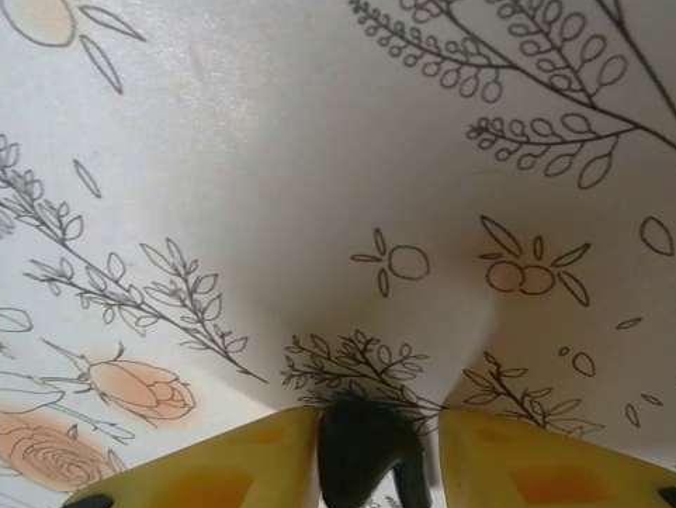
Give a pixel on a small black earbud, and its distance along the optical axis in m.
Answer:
(359, 452), 0.087 m

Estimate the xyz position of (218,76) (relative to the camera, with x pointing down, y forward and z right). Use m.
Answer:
(-0.020, 0.062, -0.013)

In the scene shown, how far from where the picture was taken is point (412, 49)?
5.6 centimetres

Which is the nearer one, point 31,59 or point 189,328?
point 31,59

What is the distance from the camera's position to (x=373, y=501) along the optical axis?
11.2cm

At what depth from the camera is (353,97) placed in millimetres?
60

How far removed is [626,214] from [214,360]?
6.6 centimetres

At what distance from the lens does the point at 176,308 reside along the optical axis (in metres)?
0.087

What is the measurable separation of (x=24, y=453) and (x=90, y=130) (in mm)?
88

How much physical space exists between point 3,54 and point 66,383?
6.3cm

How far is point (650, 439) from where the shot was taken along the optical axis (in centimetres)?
8.6

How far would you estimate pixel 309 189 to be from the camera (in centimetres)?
6.9

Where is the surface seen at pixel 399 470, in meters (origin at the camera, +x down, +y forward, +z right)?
(0.037, 0.097, 0.011)

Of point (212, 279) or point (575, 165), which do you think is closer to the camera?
point (575, 165)

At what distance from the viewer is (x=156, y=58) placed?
0.202ft

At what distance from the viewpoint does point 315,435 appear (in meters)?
0.090

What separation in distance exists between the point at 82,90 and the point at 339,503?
0.225ft

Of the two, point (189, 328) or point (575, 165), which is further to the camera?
point (189, 328)
